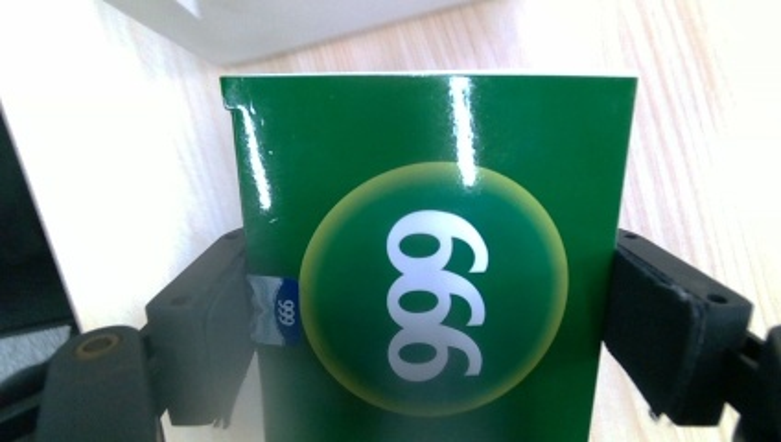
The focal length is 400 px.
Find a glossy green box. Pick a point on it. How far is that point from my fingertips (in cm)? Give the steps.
Where the fingertips would meet: at (421, 244), depth ≈ 11.2 cm
Glossy green box: at (431, 181), depth ≈ 7.5 cm
Ahead = object depth - fingertip depth = 7.5 - 11.2 = -3.7 cm
Right of the fingertips ≈ -0.1 cm
Down from the fingertips ≈ -1.4 cm
Distance = sqrt(ahead^2 + right^2 + down^2) = sqrt((-3.7)^2 + (-0.1)^2 + (-1.4)^2) = 4.0 cm
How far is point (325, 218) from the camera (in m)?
0.077
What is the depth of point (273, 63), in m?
0.183
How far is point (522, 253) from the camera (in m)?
0.078
